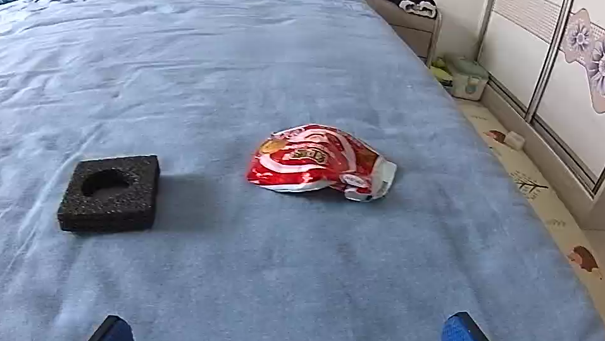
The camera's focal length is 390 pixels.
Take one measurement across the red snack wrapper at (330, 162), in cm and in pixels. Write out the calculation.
Physical size: about 12.3 cm
Endpoints: (254, 153), (396, 170)
Apparent size = sqrt((396 - 254)^2 + (170 - 153)^2) = 143 px
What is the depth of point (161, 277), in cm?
22.0
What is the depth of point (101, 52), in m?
0.527
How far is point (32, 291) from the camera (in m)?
0.199
